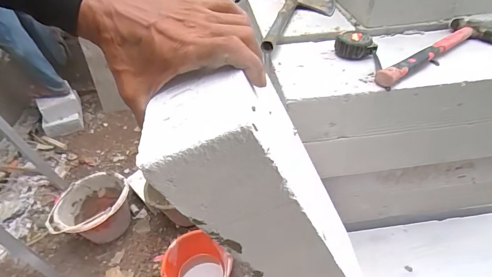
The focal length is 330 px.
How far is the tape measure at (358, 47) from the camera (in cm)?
60.7
